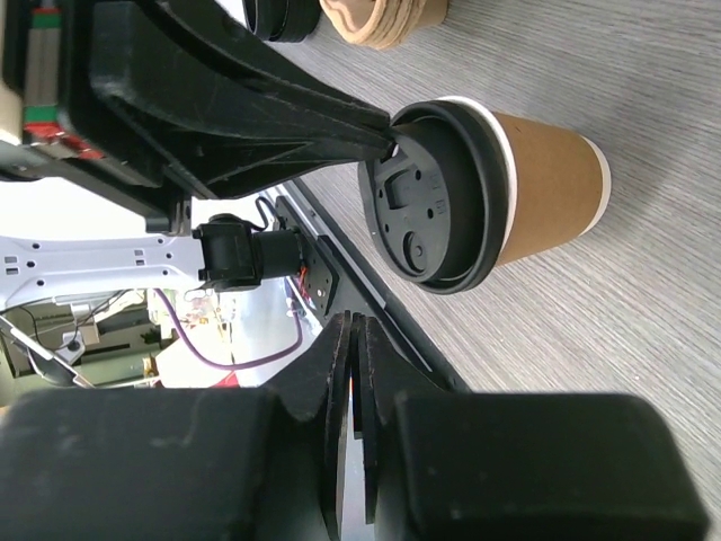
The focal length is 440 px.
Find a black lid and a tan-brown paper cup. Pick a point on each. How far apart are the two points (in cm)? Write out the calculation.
Black lid: at (434, 196), depth ≈ 17.7 cm
Tan-brown paper cup: at (557, 169), depth ≈ 19.5 cm
Gap across the image ≈ 6.0 cm
Depth gap = 19.5 − 17.7 = 1.8 cm
Total distance = √(gap across the image² + depth gap²) = √(6.0² + 1.8²) = 6.3 cm
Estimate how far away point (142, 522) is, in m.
0.03
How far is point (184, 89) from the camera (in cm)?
12.3
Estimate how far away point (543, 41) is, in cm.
25.3
